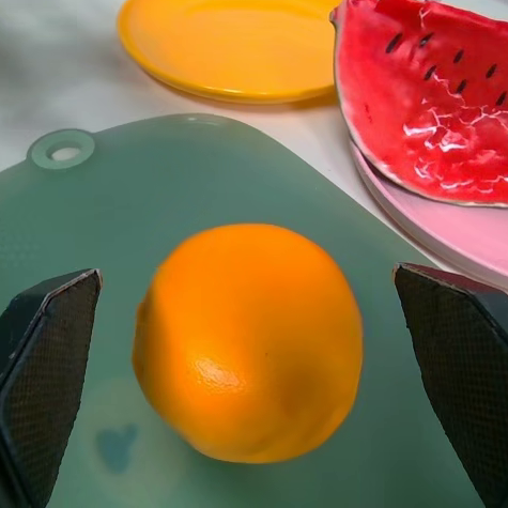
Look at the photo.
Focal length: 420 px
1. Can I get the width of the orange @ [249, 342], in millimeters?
61 mm
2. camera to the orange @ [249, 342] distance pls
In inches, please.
3.9 in
